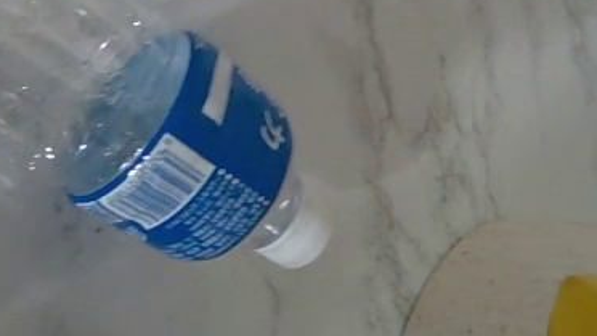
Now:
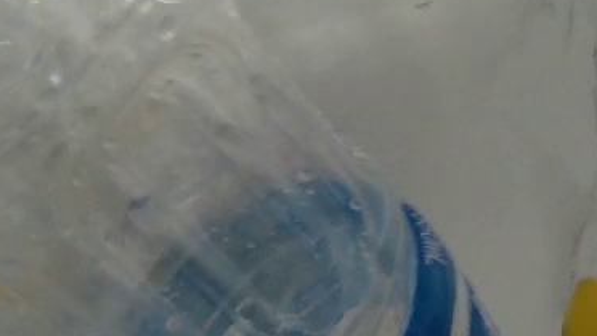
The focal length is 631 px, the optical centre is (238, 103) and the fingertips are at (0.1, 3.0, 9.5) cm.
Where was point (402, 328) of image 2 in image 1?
[182, 76]
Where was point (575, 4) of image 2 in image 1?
out of view
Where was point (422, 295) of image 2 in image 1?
[194, 61]
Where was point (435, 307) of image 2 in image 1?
[202, 66]
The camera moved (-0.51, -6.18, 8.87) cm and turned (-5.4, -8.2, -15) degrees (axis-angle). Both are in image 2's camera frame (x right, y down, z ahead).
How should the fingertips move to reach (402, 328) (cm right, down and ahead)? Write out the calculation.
In image 1: (182, 76)
Lens distortion: small
With the camera's turn undone = (182, 76) rotated by (5.4, 8.2, 15) degrees = (288, 15)
Disparity in y = 15 - 328 = -313 px
Pixels from centre = 15 - 103 = -88 px
Depth = (focal length · move down - pixels from centre · move ahead) / disparity = (631 · (-6.18) - (-88) · 8.87) / (-313) = (-3899.58 - (-780.56)) / (-313) = -3119.02 / (-313) = 10.0 cm
Right of the camera = (x - centre x) · depth / focal length = (402 - 238) · 10.0 / 631 = 2.6 cm
Down from the camera = (y - centre y) · depth / focal length = (328 - 103) · 10.0 / 631 = 3.6 cm
From the fingertips = (right, down, depth) - fingertips = (2.6, 3.6, 10.0) - (0.1, 3.0, 9.5) = (2.5, 0.6, 0.5) cm
Between the fingers? maybe
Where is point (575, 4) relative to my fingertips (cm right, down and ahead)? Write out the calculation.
In image 1: out of view, so can't triangulate
Estimated depth ≈ 18.1 cm
Right of the camera = (x - centre x) · depth / focal length = (575 - 238) · 18.1 / 631 = 9.7 cm
Down from the camera = (y - centre y) · depth / focal length = (4 - 103) · 18.1 / 631 = -2.8 cm
From the fingertips = (right, down, depth) - fingertips = (9.7, -2.8, 18.1) - (0.1, 3.0, 9.5) = (9.6, -5.8, 8.6) cm
Between the fingers? no
